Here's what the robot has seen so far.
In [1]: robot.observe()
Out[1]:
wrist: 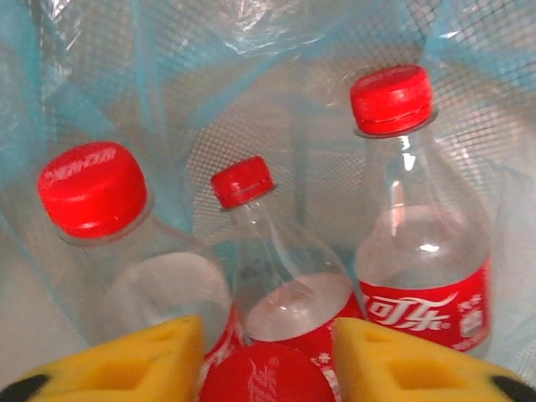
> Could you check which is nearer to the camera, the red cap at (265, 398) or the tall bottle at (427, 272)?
Going with the red cap.
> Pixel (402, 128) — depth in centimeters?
Pixel (402, 128) sits about 14.0 centimeters away.
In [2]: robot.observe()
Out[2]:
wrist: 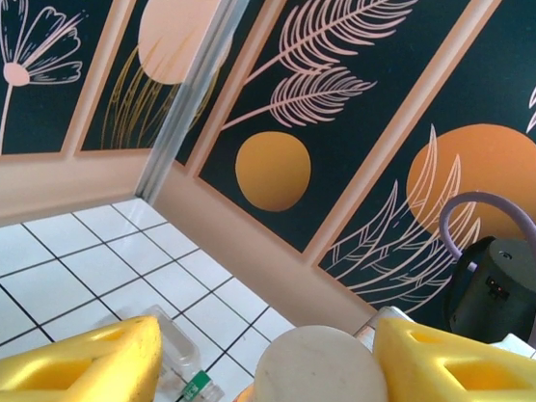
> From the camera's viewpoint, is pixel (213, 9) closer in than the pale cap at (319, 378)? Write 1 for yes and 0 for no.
0
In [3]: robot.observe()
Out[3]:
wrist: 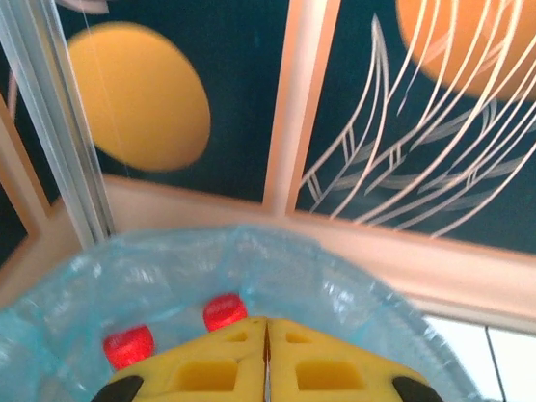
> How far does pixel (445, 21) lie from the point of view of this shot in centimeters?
30.8 centimeters.
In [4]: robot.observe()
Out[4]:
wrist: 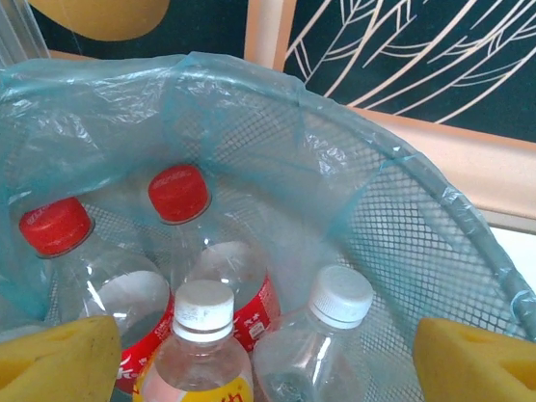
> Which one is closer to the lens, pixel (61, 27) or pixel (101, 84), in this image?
Pixel (101, 84) is nearer the lens.
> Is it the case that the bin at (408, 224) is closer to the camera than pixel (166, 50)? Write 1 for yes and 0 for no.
1
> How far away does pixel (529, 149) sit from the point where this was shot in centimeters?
43.1 centimeters or so.
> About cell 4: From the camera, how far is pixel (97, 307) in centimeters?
The depth is 20.7 centimeters.
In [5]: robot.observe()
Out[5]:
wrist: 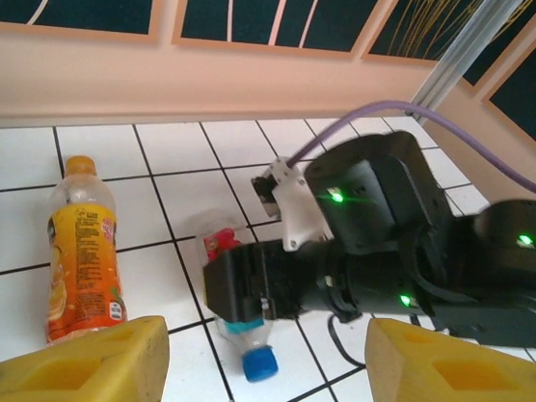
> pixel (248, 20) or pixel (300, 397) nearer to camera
Looks like pixel (300, 397).
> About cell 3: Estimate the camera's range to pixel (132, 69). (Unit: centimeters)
Estimated at 38.3 centimeters.
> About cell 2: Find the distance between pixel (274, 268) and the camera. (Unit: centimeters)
Approximately 86.5 centimeters.
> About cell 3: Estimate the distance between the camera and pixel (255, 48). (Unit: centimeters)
34.9 centimeters.
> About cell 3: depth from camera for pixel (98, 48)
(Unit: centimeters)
Around 37.2 centimeters.
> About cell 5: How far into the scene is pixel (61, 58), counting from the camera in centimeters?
45.8 centimeters.
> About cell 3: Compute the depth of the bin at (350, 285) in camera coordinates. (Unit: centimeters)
22.4 centimeters from the camera.
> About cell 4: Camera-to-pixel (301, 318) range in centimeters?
Roughly 21.2 centimeters.
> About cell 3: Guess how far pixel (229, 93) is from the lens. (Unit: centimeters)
Depth: 38.6 centimeters.
